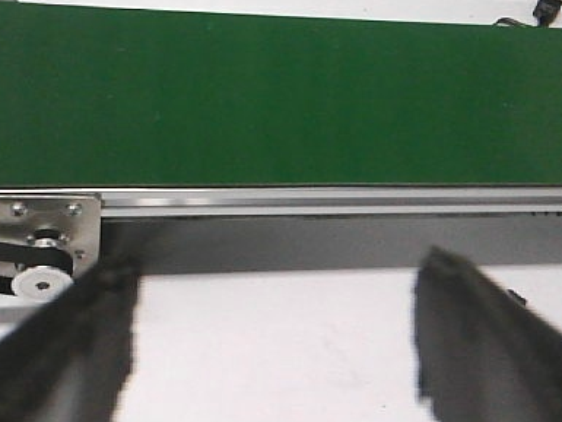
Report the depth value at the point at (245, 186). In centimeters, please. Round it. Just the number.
36
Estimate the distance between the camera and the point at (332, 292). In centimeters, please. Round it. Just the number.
41
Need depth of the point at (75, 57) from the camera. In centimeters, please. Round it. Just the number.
40
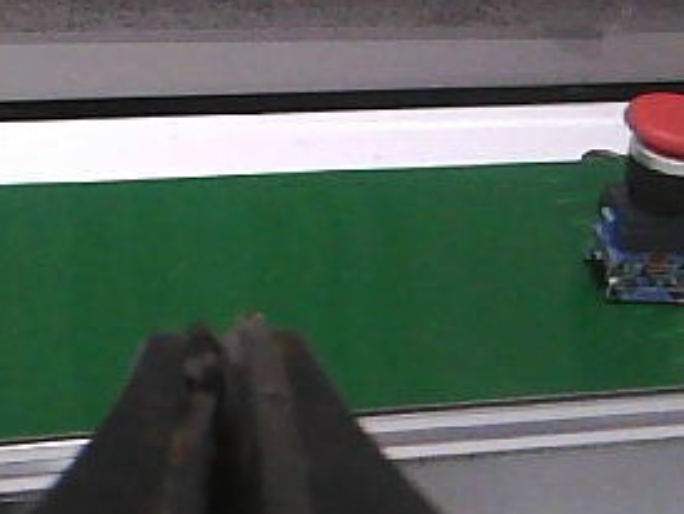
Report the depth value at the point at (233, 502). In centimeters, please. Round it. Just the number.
11
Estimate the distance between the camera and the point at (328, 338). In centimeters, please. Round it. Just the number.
45
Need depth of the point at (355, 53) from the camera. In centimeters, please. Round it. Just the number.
72
